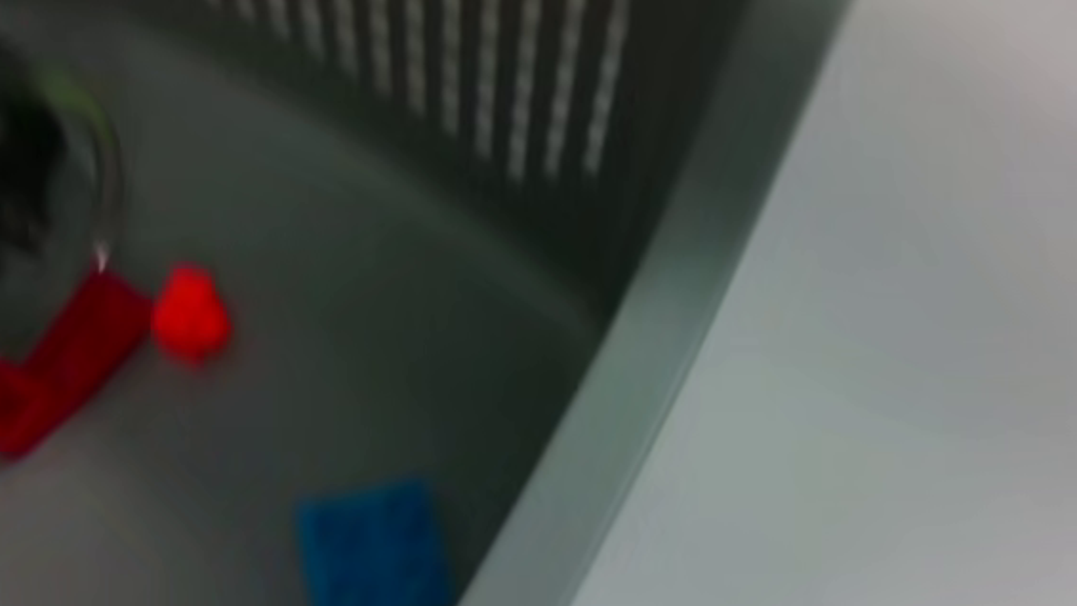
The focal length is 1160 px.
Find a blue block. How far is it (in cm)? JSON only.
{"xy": [372, 544], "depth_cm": 26.9}
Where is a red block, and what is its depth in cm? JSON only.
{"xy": [189, 311], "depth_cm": 28.0}
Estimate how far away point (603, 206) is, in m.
0.28
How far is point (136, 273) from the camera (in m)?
0.29
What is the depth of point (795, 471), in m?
0.29
